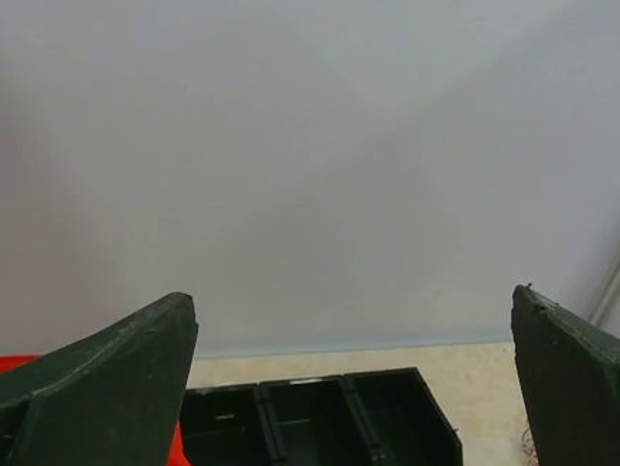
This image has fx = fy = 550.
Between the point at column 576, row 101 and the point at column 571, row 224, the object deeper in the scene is the point at column 571, row 224.
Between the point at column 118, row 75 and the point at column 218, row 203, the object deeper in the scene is the point at column 218, row 203.
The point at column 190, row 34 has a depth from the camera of 63.4 centimetres.
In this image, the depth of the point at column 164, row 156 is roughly 70.4 centimetres.
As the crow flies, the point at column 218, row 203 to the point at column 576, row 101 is 55.8 centimetres.
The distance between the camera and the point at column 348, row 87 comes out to 71.5 centimetres.
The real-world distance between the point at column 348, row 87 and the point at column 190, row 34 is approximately 20.6 centimetres.
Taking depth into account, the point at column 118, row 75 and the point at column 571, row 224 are 76.9 centimetres apart.
